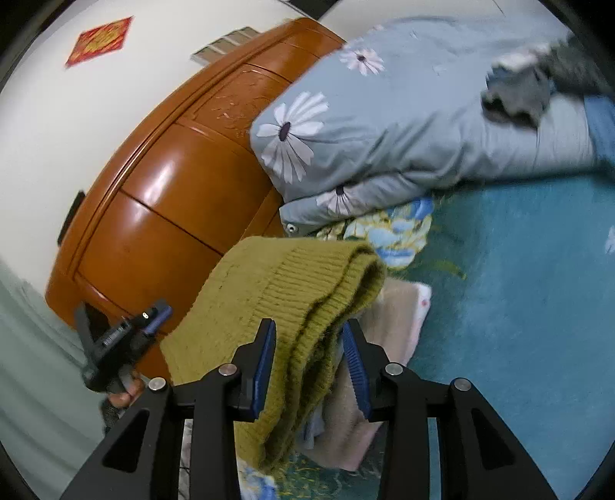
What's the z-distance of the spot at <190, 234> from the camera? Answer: around 546 mm
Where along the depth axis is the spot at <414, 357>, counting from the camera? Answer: around 233 mm
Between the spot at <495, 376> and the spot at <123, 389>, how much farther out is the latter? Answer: around 57 mm
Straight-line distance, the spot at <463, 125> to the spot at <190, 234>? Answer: around 616 mm
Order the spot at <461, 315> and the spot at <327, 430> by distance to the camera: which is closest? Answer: the spot at <327, 430>
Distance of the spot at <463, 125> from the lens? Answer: around 234 mm
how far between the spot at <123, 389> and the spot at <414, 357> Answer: around 368 mm
